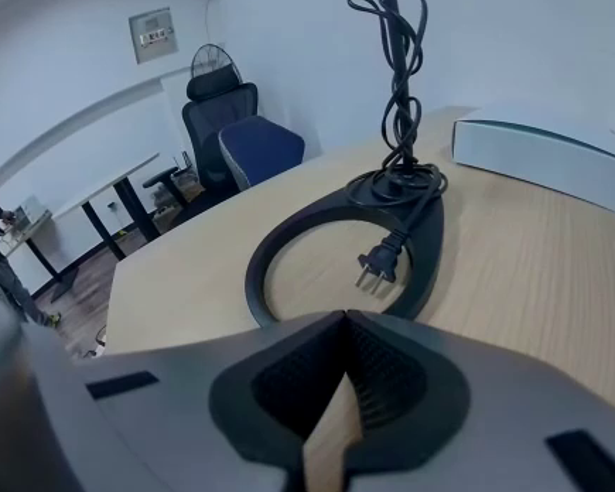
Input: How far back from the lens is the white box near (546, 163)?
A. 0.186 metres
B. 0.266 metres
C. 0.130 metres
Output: C
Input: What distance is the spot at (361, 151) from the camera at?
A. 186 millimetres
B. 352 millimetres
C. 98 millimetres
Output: B
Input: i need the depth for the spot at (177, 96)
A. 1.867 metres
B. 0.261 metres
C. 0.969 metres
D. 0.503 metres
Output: A
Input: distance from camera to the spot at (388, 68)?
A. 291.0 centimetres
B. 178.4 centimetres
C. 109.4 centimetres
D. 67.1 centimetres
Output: D
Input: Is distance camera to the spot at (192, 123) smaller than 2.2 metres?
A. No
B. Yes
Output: B
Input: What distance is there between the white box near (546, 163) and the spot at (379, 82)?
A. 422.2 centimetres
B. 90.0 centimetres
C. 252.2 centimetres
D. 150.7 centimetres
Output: B
